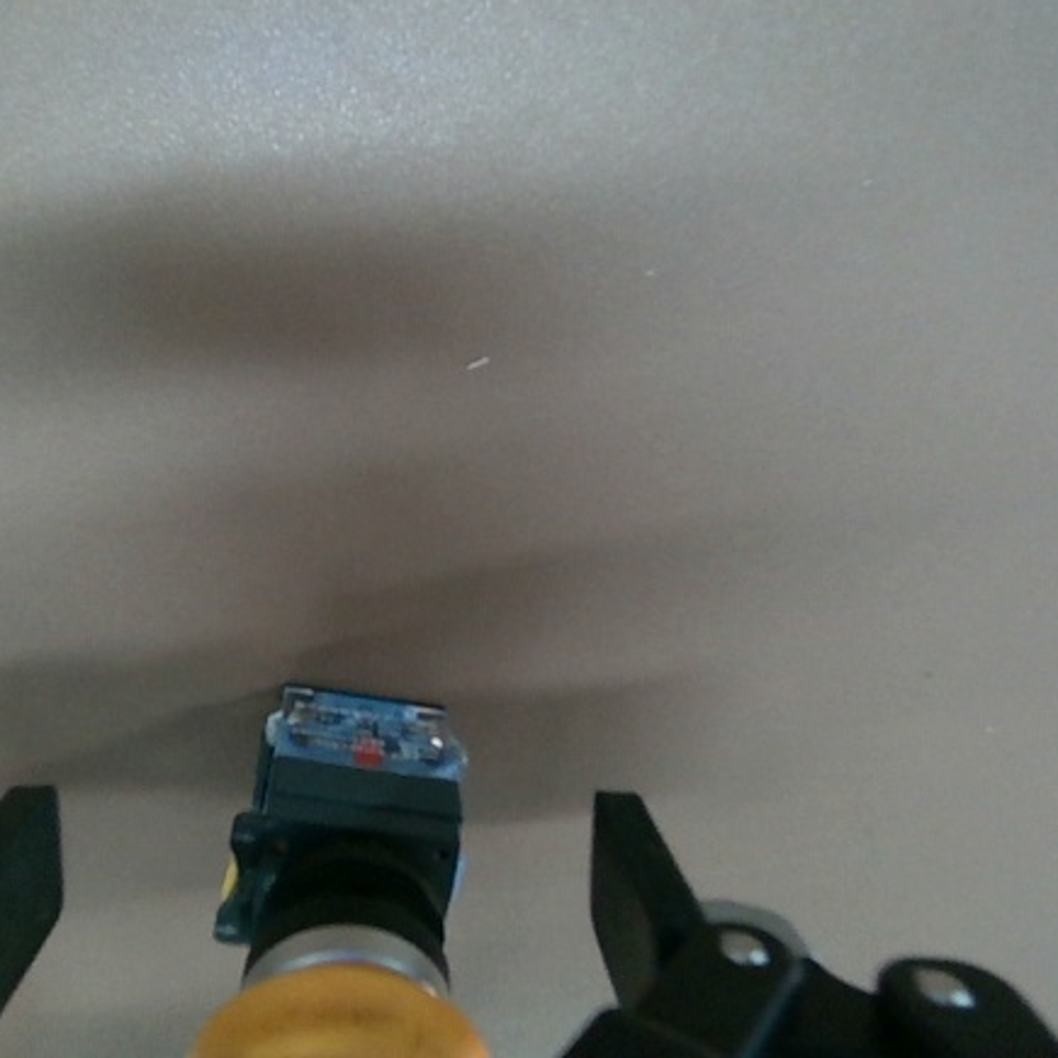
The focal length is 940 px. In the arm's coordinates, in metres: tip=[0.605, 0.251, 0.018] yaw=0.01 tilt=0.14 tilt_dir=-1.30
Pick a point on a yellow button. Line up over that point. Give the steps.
Yellow button: at (344, 1020)
Going straight down, the gripper lands at: (337, 747)
Offset right in the image ≈ 0.002 m
Offset up in the image ≈ 0.012 m (measured in the arm's xy plane; from this camera angle, the point appears below the landing spot)
Image right, in the arm's axes = (cos(yaw), sin(yaw)) = (cos(0.01), sin(0.01)) = (1.000, 0.010)
Image up, in the arm's axes = (-sin(yaw), cos(yaw)) = (-0.010, 1.000)
Move = offset right × image right + offset up × image up = 0.002 × (1.000, 0.010) + 0.012 × (-0.010, 1.000) = (0.002, 0.012) m
Target = tip + move = (0.605, 0.251) + (0.002, 0.012) = (0.607, 0.263) m
Length of the move = √(0.002² + 0.012²) = 0.012 m
Already lined up (within 0.02 m)? 0.012 < 0.02, so yes
